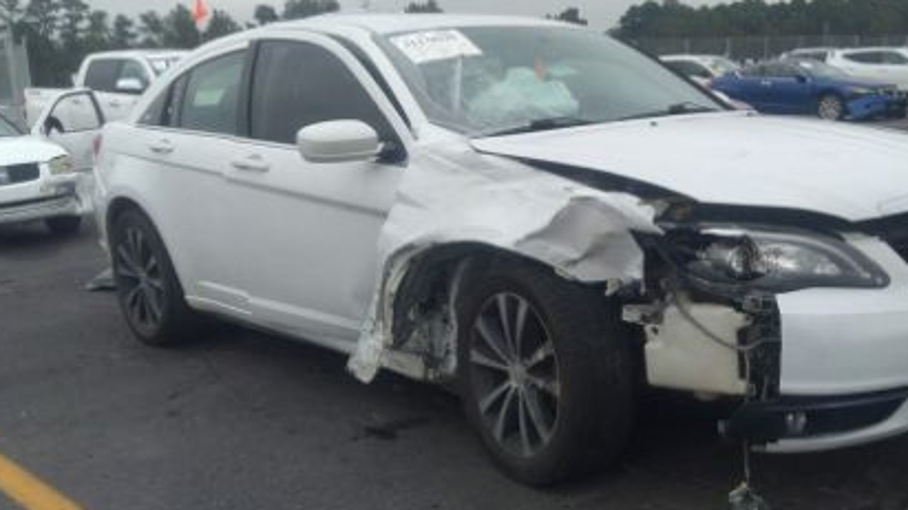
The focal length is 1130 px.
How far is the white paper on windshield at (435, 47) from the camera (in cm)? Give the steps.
Endpoints: (389, 37), (482, 54)
Actual size ~ 39.7 cm
Apparent size = sqrt((482 - 389)**2 + (54 - 37)**2) = 95 px
Distance = focal length * actual size / apparent size = 1130 * 39.7 / 95 = 472.2 cm
